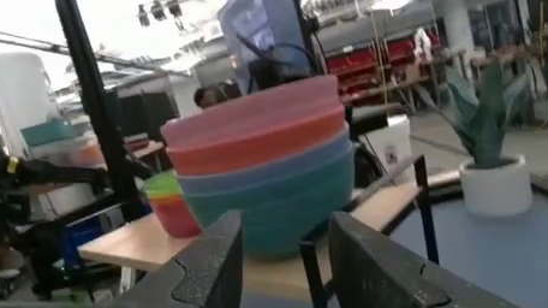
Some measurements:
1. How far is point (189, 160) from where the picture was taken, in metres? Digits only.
0.28
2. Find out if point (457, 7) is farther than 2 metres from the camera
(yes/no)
yes
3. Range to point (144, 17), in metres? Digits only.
4.24
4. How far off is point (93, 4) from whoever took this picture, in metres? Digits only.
4.14
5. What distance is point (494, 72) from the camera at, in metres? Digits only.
0.61
